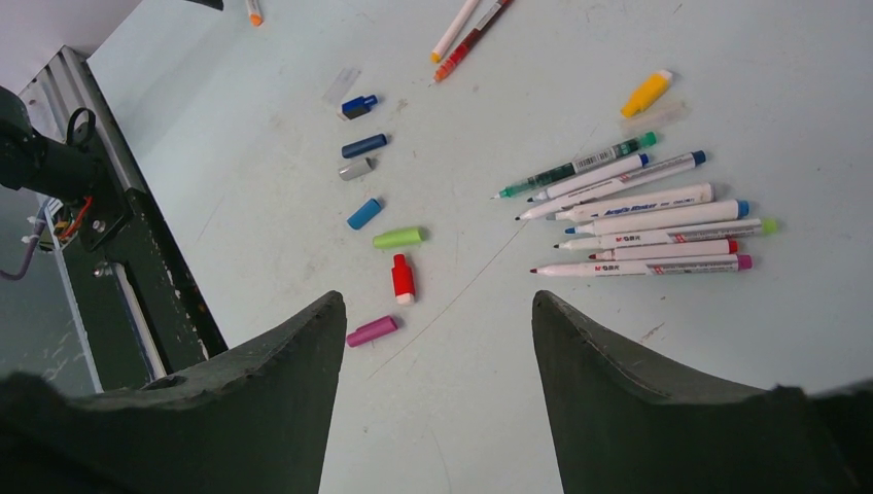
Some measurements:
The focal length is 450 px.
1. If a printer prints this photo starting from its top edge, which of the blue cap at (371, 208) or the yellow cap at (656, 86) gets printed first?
the yellow cap
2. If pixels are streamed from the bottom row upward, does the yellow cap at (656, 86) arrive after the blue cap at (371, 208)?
yes
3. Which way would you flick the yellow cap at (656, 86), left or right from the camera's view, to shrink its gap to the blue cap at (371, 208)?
left
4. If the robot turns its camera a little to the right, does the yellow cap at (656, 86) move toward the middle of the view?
yes
